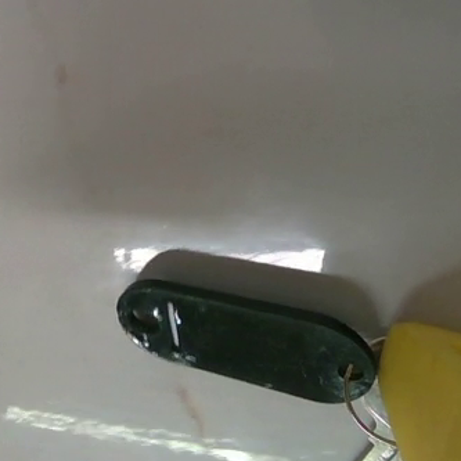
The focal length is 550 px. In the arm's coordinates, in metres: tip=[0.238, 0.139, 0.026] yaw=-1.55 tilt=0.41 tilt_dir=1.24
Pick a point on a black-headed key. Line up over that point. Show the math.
Black-headed key: at (248, 326)
Spot straight below the gripper: (183, 313)
Offset right in the picture ~ 0.013 m
Offset up in the picture ~ 0.001 m
Picture right, in the arm's axes = (cos(yaw), sin(yaw)) = (cos(-1.55), sin(-1.55)) = (0.021, -1.000)
Picture up, in the arm's axes = (-sin(yaw), cos(yaw)) = (1.000, 0.021)
Move = offset right * picture right + offset up * picture up = 0.013 * (0.021, -1.000) + 0.001 * (1.000, 0.021) = (0.001, -0.013) m
Goal = tip + move = (0.238, 0.139) + (0.001, -0.013) = (0.239, 0.126) m
Length of the move = sqrt(0.001**2 + (-0.013)**2) = 0.013 m
Lined up to begin with (within 0.02 m)? 0.013 < 0.02, so yes
